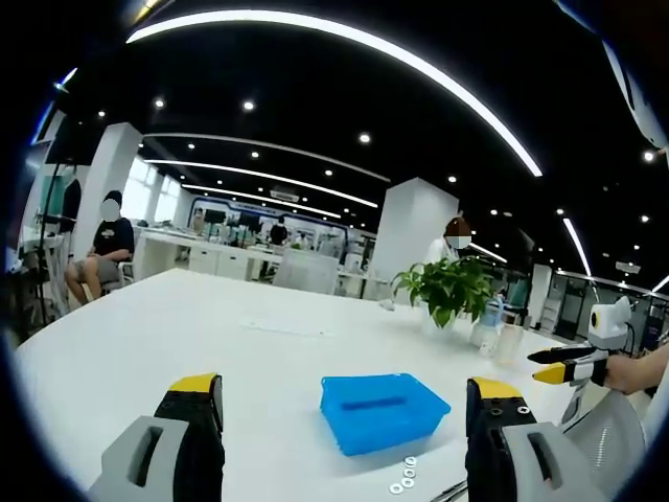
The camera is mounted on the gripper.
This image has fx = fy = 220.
nearest to cam (the white table at pixel 209,325|the blue rectangular container at pixel 376,411) = the blue rectangular container
camera-to-pixel 443,378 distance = 18.3 in
pixel 283,235 farther than pixel 382,423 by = 185.6 in
camera range to pixel 401,207 = 134.3 in
